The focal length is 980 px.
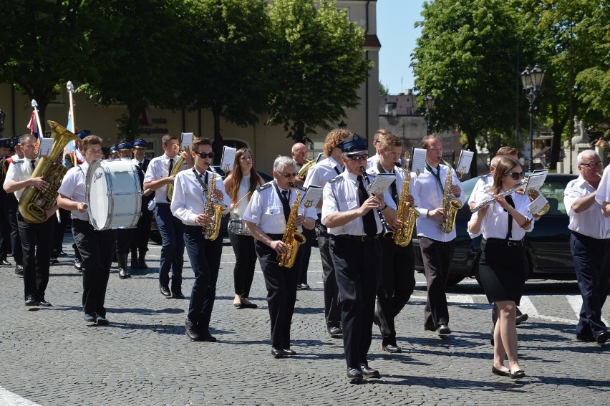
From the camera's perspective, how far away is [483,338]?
9.61 meters

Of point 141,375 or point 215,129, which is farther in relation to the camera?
point 215,129

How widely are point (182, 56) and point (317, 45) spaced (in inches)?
328

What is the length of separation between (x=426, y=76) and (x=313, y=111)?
8.85 metres

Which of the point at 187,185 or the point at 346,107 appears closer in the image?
the point at 187,185

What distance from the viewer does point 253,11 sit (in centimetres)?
4788

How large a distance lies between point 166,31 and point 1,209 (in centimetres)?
2738

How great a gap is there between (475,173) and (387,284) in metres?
46.7

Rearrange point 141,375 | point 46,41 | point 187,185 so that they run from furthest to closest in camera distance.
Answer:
point 46,41, point 187,185, point 141,375

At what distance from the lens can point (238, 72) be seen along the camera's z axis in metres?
46.8

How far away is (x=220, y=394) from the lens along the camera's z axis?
7113 millimetres

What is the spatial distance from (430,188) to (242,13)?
1527 inches

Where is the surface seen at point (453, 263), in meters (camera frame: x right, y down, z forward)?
(1.95, 0.80, 12.87)

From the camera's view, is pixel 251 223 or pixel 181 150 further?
pixel 181 150

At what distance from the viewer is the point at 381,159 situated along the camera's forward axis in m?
8.94

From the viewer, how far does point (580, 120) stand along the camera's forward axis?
55.5 meters

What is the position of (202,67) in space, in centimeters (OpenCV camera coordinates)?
(-488, -647, 4688)

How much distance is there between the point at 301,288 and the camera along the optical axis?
13.5 meters

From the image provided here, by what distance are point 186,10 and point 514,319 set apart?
3975cm

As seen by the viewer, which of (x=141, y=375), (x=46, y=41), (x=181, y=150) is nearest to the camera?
(x=141, y=375)

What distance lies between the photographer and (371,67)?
52719mm

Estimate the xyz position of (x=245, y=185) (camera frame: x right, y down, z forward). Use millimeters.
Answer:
(-718, -206, 11766)

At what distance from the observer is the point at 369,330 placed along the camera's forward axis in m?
7.70
